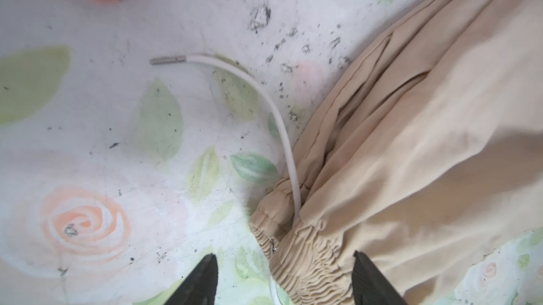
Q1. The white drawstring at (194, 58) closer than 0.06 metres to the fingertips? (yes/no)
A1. No

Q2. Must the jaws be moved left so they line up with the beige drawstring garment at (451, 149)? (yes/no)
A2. No

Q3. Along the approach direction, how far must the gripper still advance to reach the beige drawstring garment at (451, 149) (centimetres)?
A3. 6.2 centimetres from the fingertips.

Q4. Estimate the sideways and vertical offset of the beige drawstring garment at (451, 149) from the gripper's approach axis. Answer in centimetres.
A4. The gripper should go 10.8 centimetres right and 2.1 centimetres up.

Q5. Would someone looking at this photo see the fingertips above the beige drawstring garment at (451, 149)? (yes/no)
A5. No.

